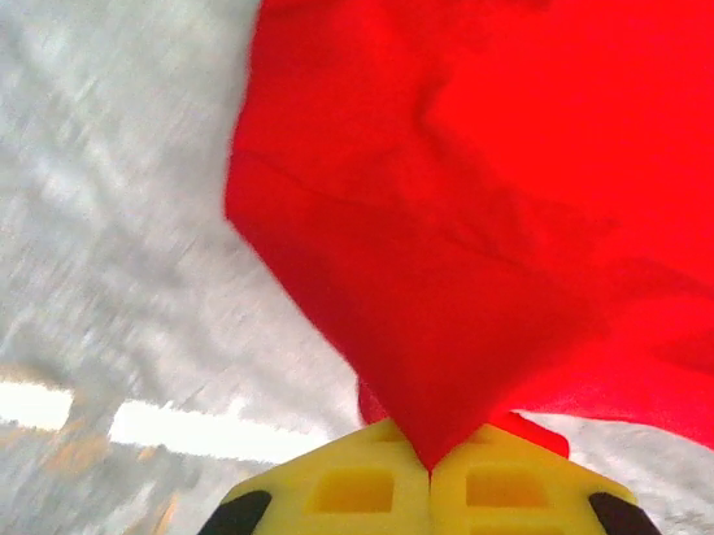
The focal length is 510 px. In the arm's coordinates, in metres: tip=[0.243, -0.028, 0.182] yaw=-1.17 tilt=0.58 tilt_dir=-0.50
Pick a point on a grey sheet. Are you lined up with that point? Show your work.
Grey sheet: pixel (134, 299)
Going straight down, the gripper lands at: (269, 291)
Offset right in the picture ≈ -0.057 m
Offset up in the picture ≈ 0.001 m
Picture right, in the arm's axes = (cos(yaw), sin(yaw)) = (cos(-1.17), sin(-1.17)) = (0.390, -0.921)
Picture up, in the arm's axes = (-sin(yaw), cos(yaw)) = (0.921, 0.390)
Move = offset right × picture right + offset up × picture up = -0.057 × (0.390, -0.921) + 0.001 × (0.921, 0.390) = (-0.021, 0.053) m
Goal = tip + move = (0.243, -0.028) + (-0.021, 0.053) = (0.222, 0.025) m
Length of the move = √((-0.021)² + 0.053²) = 0.057 m
Lined up (within 0.02 m)? 0.057 ≥ 0.02, so no
